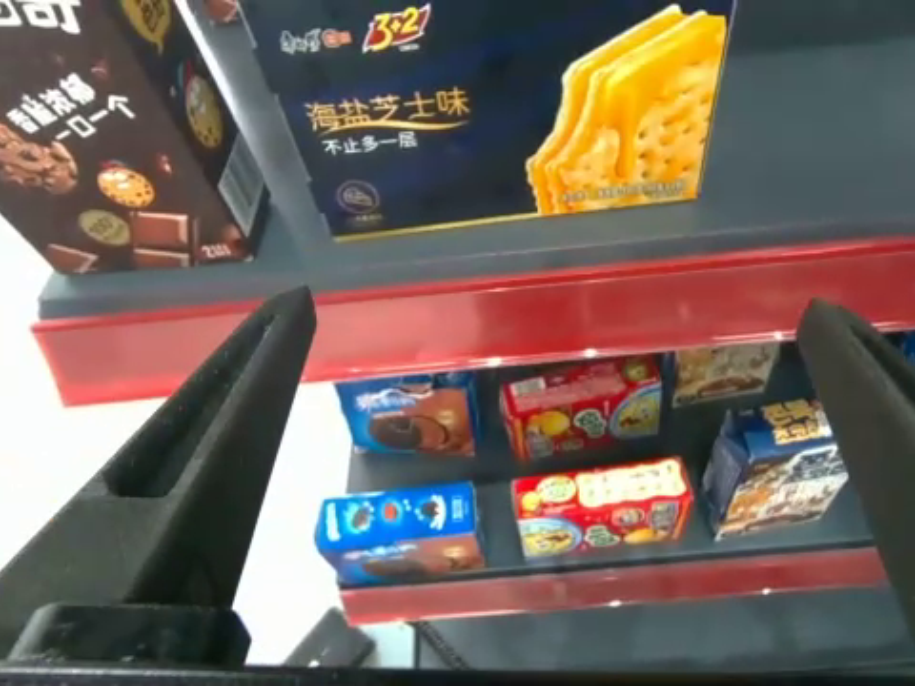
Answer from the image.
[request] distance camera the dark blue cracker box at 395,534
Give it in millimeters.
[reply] Approximately 505 mm
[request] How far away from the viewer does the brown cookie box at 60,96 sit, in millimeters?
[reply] Approximately 199 mm
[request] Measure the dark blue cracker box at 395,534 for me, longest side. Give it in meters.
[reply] Approximately 0.131 m
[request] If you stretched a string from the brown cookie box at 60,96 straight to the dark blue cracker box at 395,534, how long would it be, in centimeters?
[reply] Approximately 38.7 cm
